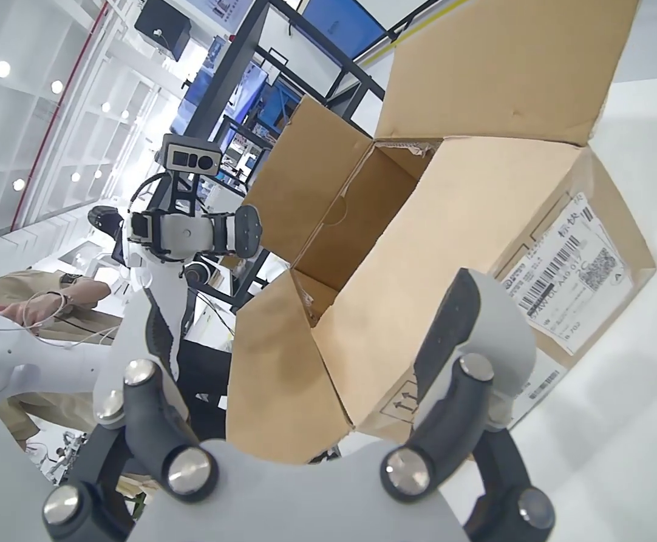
distance from camera to pixel (449, 193)?
=> Relative to the camera, pixel (449, 193) sits at a depth of 23.0 centimeters.
Which one's further back, pixel (434, 118) or pixel (353, 352)?
=> Out of pixel (434, 118) and pixel (353, 352), the one further from the camera is pixel (434, 118).
Please tell me the depth of pixel (474, 315) as seen from the camera.
=> From where the picture was taken, pixel (474, 315) is about 8.0 centimeters away.
Which is nearer in depth, pixel (577, 227) or pixel (373, 226)?
=> Measured from the camera, the closer of pixel (577, 227) and pixel (373, 226) is pixel (577, 227).
What distance separates pixel (585, 354) from the camera?
=> Pixel (585, 354) lies at roughly 25.5 centimeters from the camera.
